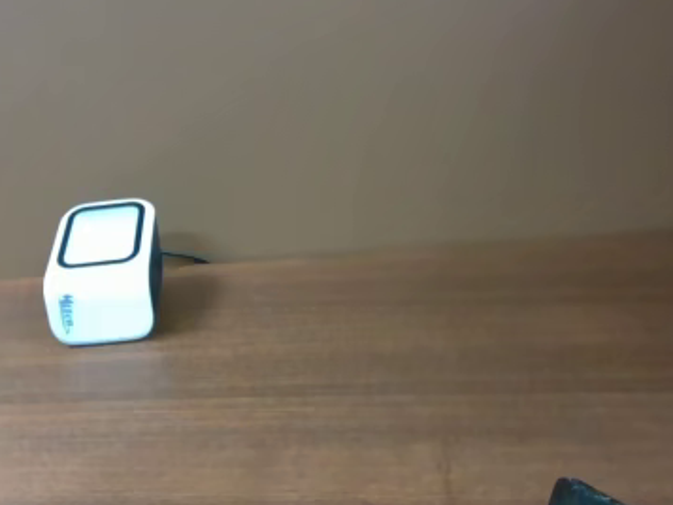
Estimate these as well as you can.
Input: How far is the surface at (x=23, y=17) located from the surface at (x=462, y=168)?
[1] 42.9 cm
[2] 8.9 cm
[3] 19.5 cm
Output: [1]
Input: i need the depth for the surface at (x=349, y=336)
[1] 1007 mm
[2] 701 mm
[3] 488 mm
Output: [3]
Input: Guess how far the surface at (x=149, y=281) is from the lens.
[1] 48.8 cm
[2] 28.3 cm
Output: [1]
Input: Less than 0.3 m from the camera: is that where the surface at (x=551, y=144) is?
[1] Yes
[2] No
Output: [2]
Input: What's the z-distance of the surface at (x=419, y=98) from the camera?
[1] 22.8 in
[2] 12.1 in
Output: [1]
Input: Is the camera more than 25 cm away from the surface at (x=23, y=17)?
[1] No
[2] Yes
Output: [2]
